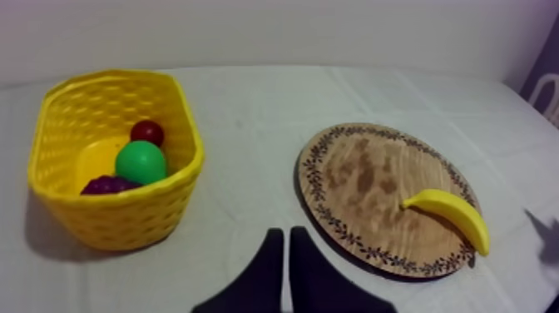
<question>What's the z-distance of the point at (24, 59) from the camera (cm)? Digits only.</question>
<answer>45.0</answer>
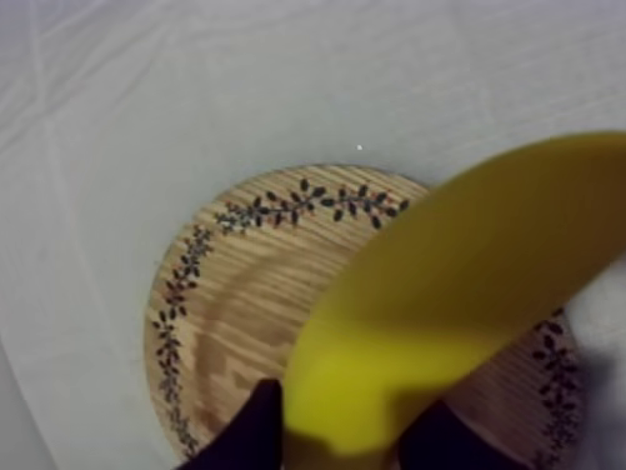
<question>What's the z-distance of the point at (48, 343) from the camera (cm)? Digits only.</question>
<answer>43.0</answer>
